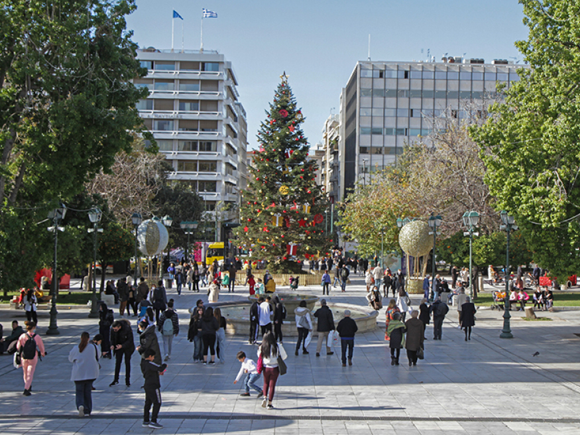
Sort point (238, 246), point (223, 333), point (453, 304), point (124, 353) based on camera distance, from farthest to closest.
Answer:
point (238, 246), point (453, 304), point (223, 333), point (124, 353)

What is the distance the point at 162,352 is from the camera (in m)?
17.5

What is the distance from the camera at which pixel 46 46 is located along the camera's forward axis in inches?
797

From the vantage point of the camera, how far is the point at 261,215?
149 feet

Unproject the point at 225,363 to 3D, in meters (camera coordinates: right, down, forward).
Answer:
(-1.61, 3.62, 16.11)

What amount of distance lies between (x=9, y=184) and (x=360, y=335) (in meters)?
12.6

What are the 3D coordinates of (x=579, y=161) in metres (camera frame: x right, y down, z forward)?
(8.43, -1.63, 18.95)

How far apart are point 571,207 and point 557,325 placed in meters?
7.44

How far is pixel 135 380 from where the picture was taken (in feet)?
46.6

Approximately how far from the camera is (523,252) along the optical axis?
32.4 meters

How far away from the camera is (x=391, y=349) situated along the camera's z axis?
1603cm

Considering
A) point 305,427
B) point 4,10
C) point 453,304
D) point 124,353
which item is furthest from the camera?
point 453,304

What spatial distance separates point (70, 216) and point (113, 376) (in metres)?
19.1

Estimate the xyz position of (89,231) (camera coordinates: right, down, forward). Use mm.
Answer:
(-8466, 575, 27551)

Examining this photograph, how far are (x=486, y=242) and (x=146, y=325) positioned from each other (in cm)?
2275

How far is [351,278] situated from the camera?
181ft

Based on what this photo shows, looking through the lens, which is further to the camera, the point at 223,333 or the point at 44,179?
the point at 44,179

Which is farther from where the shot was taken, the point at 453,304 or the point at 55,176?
the point at 453,304

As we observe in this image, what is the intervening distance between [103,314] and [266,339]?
255 inches

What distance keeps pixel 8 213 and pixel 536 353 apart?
16.0m

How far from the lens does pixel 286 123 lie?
47.0 meters

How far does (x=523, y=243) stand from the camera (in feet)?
107

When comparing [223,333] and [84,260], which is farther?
[84,260]
